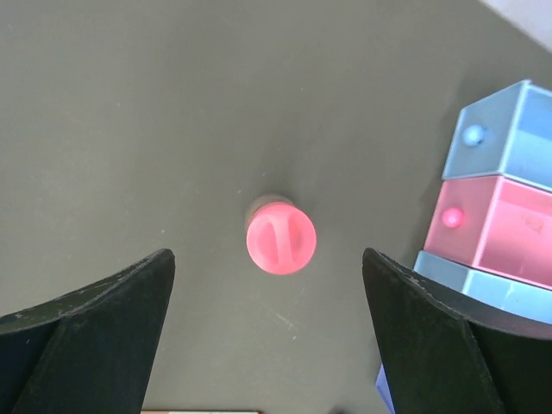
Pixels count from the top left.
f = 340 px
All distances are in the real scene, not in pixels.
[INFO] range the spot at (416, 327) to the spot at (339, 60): 281 mm
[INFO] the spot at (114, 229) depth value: 310 mm
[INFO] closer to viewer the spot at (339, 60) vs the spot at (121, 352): the spot at (121, 352)
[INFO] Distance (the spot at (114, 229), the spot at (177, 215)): 59 mm
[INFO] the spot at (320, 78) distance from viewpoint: 315 mm
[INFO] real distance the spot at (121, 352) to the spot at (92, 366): 15 mm
